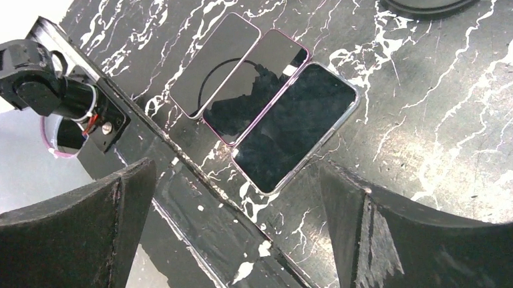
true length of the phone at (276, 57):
14.6 cm
